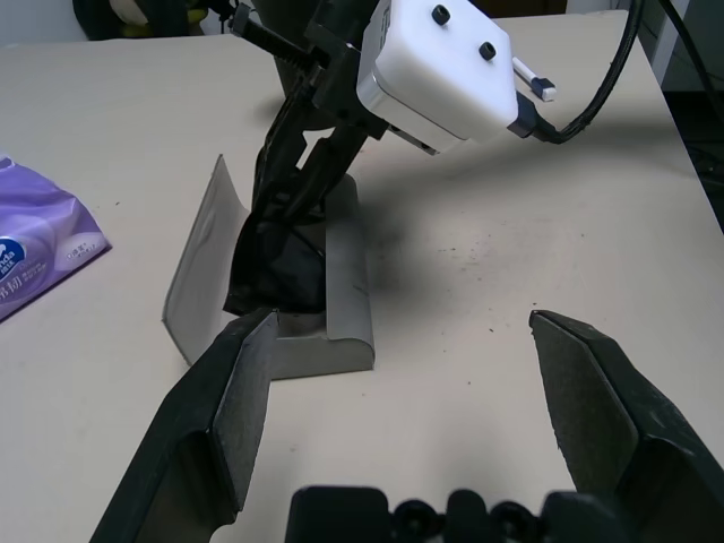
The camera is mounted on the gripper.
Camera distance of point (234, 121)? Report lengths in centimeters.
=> Its depth is about 47.1 cm.
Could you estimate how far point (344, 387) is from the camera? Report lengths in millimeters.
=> Depth: 209 mm.
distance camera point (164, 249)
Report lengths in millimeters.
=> Point (164, 249) sits about 314 mm away.
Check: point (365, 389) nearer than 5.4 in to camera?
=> Nope
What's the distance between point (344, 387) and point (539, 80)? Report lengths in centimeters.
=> They're about 36.6 cm apart.
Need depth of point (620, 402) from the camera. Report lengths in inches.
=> Around 3.1 in.
